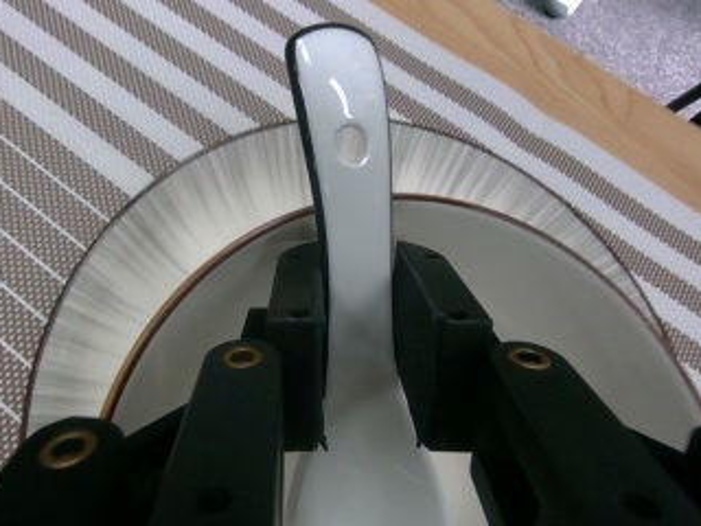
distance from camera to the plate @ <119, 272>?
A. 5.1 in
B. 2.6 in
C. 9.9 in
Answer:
A
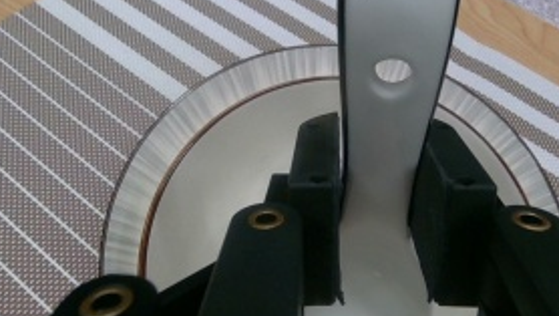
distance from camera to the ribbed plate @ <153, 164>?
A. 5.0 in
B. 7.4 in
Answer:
B
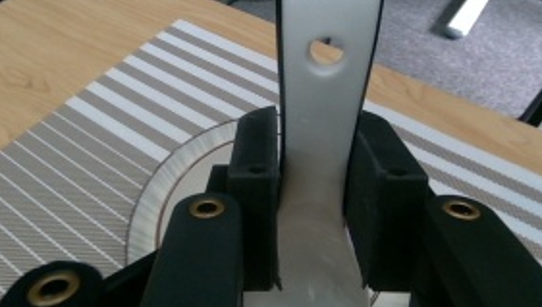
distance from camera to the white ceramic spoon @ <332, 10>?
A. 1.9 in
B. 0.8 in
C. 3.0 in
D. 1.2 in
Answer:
C
